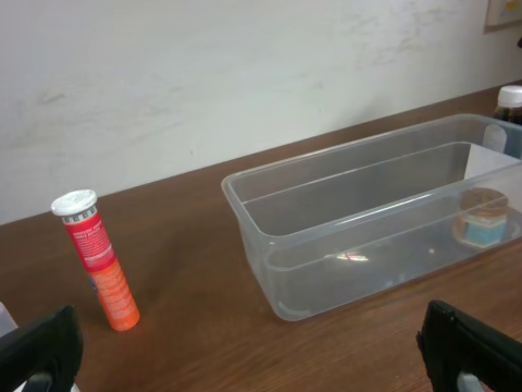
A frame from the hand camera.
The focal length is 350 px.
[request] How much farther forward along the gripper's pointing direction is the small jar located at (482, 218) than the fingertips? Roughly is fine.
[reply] 9 in
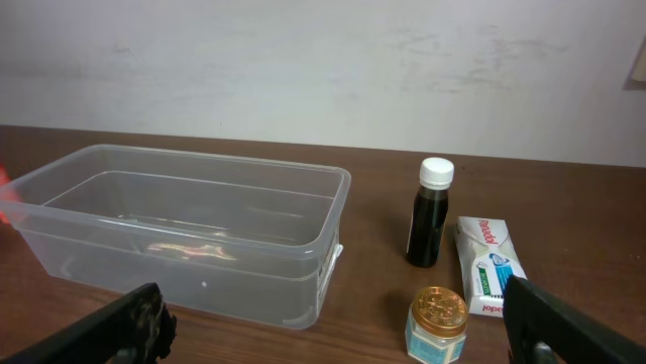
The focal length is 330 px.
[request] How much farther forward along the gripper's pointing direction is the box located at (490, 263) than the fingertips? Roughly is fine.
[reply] 7 in
